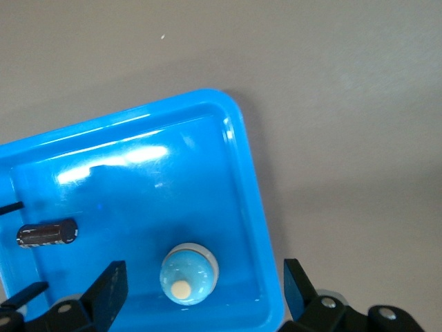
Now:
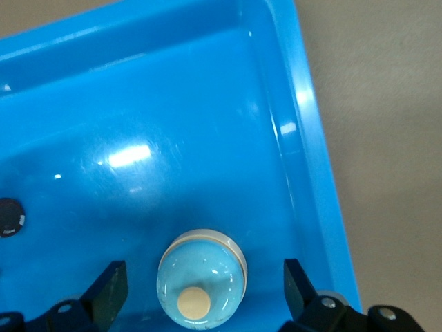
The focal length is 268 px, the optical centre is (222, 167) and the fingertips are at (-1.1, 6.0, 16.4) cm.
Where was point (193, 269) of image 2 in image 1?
[181, 269]
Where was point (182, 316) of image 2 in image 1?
[174, 297]
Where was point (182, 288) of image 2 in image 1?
[174, 281]
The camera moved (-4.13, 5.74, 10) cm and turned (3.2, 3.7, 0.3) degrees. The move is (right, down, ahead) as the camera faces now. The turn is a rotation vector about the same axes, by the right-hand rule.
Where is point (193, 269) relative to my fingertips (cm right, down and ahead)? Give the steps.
Same point in image 1: (181, 269)
Lens distortion: small
Without the rotation = (181, 269) rotated by (-3.2, -3.7, -0.3) degrees = (162, 288)
Shift in x = 162 − 193 = -31 px
Pixels from centre = 162 − 222 = -60 px
Depth = (focal length × move right − pixels from centre × move ahead) ÷ shift = (268 × (-4.13) − (-60) × 10) ÷ (-31) = (-1106.84 − (-600)) ÷ (-31) = -506.84 ÷ (-31) = 16.3 cm
Right of the camera = (x − centre x) × depth ÷ focal length = (193 − 222) × 16.3 ÷ 268 = -1.8 cm
Down from the camera = (y − centre y) × depth ÷ focal length = (269 − 167) × 16.3 ÷ 268 = 6.2 cm
Offset = (right, down, depth) − fingertips = (-1.8, 6.2, 16.3) − (-1.1, 6.0, 16.4) = (-0.7, 0.2, -0.1) cm
Between the fingers? yes
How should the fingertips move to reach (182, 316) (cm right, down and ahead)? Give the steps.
Same point in image 1: (174, 297)
Lens distortion: small
Without the rotation = (174, 297) rotated by (-3.2, -3.7, -0.3) degrees = (155, 318)
Shift in x = 155 − 182 = -27 px
Pixels from centre = 155 − 222 = -67 px
Depth = (focal length × move right − pixels from centre × move ahead) ÷ shift = (268 × (-4.13) − (-67) × 10) ÷ (-27) = (-1106.84 − (-670)) ÷ (-27) = -436.84 ÷ (-27) = 16.2 cm
Right of the camera = (x − centre x) × depth ÷ focal length = (182 − 222) × 16.2 ÷ 268 = -2.4 cm
Down from the camera = (y − centre y) × depth ÷ focal length = (316 − 167) × 16.2 ÷ 268 = 9.0 cm
Offset = (right, down, depth) − fingertips = (-2.4, 9.0, 16.2) − (-1.1, 6.0, 16.4) = (-1.3, 3.0, -0.2) cm
Between the fingers? no
